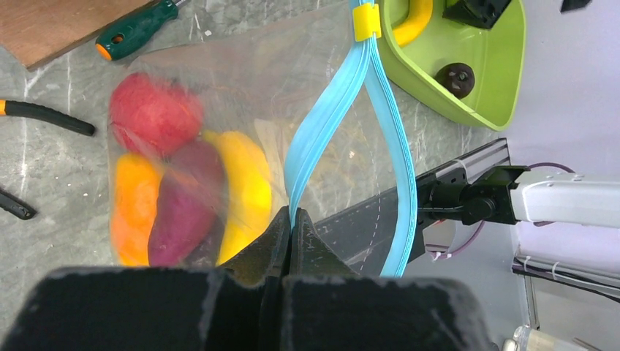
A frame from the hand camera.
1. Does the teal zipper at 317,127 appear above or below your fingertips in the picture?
The teal zipper at 317,127 appears above the fingertips in the picture.
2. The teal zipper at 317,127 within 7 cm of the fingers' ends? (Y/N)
Y.
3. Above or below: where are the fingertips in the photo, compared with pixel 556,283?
The fingertips appear above pixel 556,283 in the photo.
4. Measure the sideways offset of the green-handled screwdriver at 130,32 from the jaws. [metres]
Roughly 0.159 m to the left for the green-handled screwdriver at 130,32.
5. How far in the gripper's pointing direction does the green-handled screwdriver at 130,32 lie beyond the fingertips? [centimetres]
Roughly 20.1 cm ahead of the tips.
